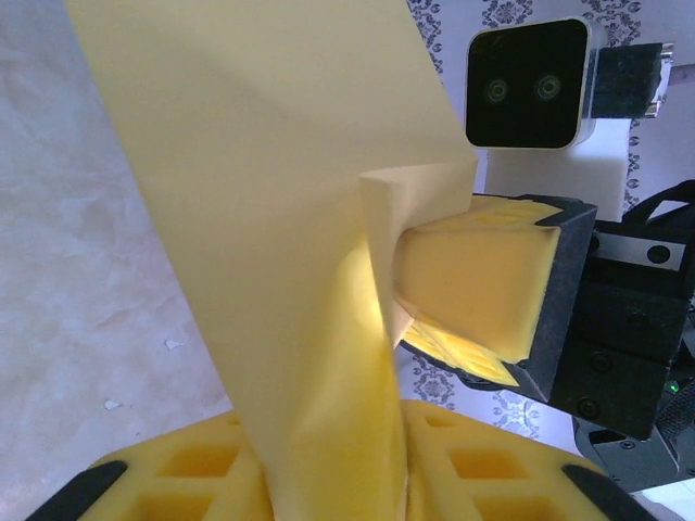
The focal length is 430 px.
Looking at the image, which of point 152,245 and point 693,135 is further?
point 693,135

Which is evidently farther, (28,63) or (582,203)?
(28,63)

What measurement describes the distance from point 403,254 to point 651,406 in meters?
0.091

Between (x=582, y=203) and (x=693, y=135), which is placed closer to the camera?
(x=582, y=203)

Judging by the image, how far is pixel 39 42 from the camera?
7.87 inches

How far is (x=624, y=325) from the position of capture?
0.132 meters

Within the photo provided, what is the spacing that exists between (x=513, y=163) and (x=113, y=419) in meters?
0.240

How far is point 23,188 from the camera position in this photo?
0.192m

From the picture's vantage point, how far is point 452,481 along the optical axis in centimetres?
5.9

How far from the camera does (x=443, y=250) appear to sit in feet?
0.320

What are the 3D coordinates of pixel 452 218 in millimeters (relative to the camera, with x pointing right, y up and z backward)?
(29, 12, -110)

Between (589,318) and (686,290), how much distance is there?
2.8 centimetres

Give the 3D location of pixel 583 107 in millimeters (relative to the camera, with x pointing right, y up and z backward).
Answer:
(81, 52, -140)

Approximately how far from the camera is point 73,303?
0.699 feet

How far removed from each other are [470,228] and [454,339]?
0.092 feet

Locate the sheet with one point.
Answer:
(272,216)

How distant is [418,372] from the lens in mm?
744

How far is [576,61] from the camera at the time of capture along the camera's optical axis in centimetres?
13.7
